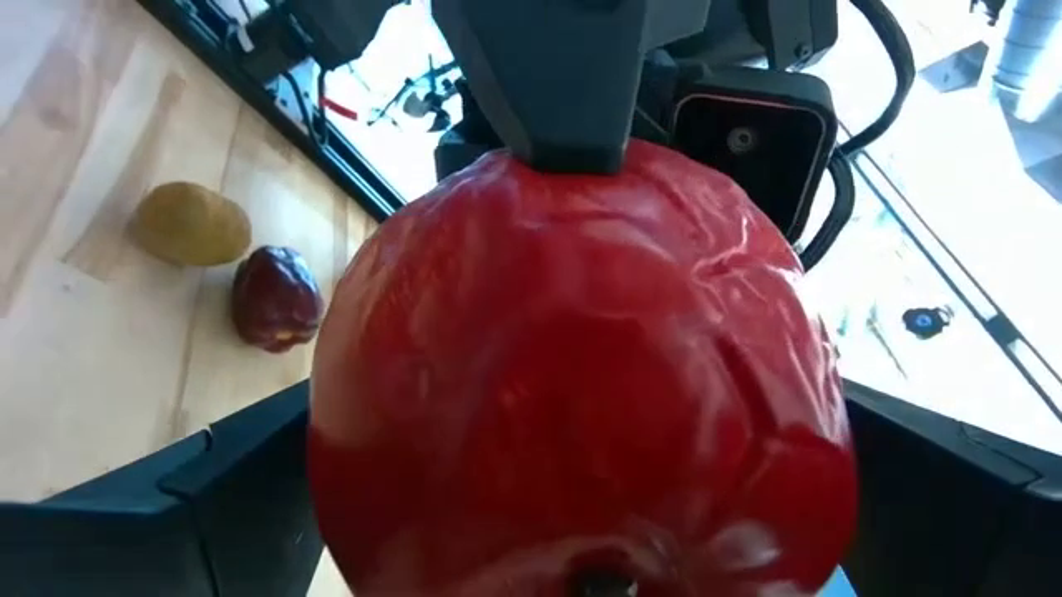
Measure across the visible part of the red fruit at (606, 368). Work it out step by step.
Actual size ≈ 6.9 cm
Endpoints: (314, 368), (833, 368)
Size in the image = 833 - 314 = 519 px
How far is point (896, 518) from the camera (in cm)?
7.5
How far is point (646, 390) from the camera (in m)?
0.06
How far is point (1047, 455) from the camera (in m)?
0.06
